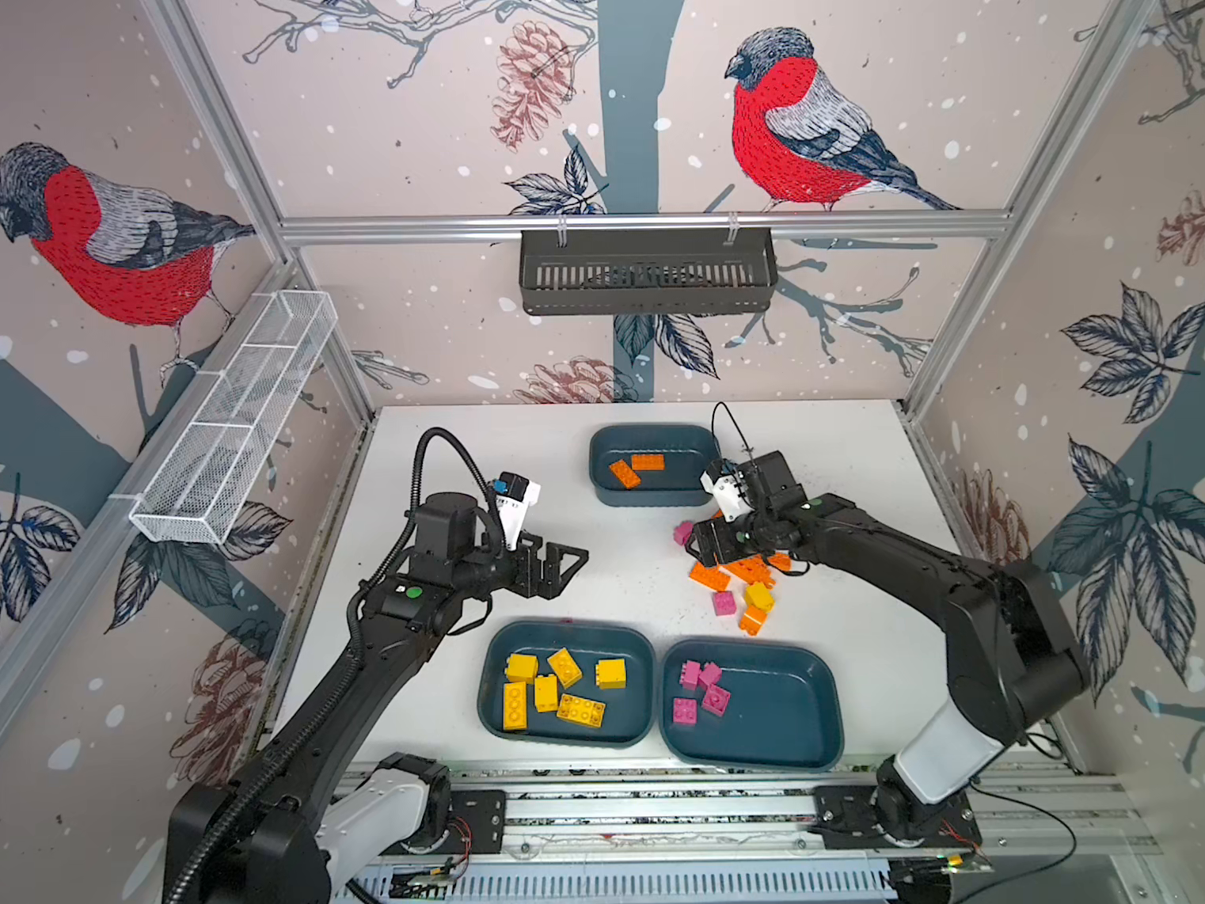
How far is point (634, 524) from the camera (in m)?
1.060
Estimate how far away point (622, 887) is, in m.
0.701
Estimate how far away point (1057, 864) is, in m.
0.671
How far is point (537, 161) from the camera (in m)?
0.913
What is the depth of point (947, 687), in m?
0.515
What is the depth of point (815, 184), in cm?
95.1
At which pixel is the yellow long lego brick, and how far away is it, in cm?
(515, 694), 85.1 cm
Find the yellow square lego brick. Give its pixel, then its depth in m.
(610, 673), 0.851 m
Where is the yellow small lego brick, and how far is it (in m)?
(760, 596), 0.938 m
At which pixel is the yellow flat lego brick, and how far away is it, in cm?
(561, 662), 87.6 cm
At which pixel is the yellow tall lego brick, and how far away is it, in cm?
(546, 686), 83.5 cm
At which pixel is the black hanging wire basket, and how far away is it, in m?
(592, 271), 1.103 m
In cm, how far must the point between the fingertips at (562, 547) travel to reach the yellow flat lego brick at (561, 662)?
20.4
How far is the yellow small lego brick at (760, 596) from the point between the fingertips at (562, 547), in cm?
35.6
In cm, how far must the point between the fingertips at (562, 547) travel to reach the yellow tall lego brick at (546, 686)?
21.3
